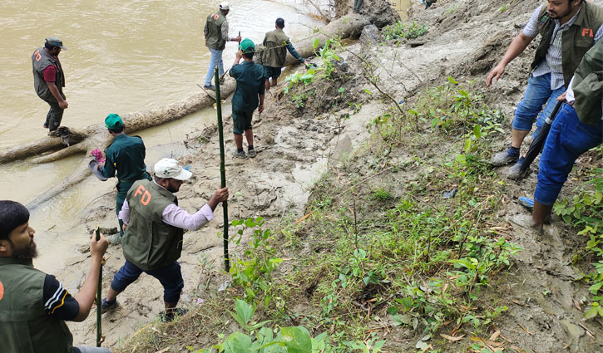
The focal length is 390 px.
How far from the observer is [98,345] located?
3.20m

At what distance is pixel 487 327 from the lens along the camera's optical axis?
270 centimetres

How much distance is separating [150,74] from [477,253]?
9.43 meters

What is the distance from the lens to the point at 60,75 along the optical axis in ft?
21.0

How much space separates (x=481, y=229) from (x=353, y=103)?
419cm

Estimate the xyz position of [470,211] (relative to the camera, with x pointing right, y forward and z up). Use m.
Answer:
(1.51, 3.53, -0.31)

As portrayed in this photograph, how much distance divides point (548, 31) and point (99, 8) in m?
15.0

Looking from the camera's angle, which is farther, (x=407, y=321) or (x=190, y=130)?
(x=190, y=130)

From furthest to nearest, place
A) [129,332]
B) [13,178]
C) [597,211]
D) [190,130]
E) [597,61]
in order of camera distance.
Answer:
1. [190,130]
2. [13,178]
3. [129,332]
4. [597,211]
5. [597,61]

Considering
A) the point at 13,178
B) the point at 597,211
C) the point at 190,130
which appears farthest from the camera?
the point at 190,130

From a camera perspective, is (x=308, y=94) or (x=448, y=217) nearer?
(x=448, y=217)

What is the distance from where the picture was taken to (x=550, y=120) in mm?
3389

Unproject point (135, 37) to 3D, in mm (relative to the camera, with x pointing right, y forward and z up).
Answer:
(-5134, 12172, 4287)

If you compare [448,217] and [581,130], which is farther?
[448,217]

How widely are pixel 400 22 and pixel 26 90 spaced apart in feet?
30.6

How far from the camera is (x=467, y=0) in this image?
35.6ft

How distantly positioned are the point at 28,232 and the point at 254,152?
14.9ft

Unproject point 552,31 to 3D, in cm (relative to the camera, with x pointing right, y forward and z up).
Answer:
(220, 346, 128)

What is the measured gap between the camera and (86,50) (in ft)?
36.3

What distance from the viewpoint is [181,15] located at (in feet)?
47.8

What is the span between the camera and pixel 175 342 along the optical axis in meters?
3.35

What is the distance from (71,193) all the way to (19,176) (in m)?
1.18

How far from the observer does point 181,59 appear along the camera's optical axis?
11219mm
